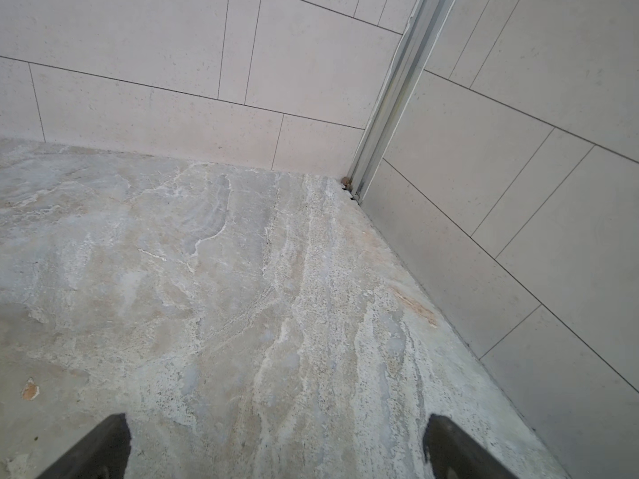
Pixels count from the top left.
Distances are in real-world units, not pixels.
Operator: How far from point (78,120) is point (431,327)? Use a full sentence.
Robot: The vector from point (431,327) to point (78,120) has a length of 448 mm.
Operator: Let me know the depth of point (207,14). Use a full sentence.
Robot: In this image, the depth of point (207,14) is roughly 334 mm.
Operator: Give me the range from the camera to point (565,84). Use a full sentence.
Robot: The estimated depth of point (565,84) from the camera is 297 mm.
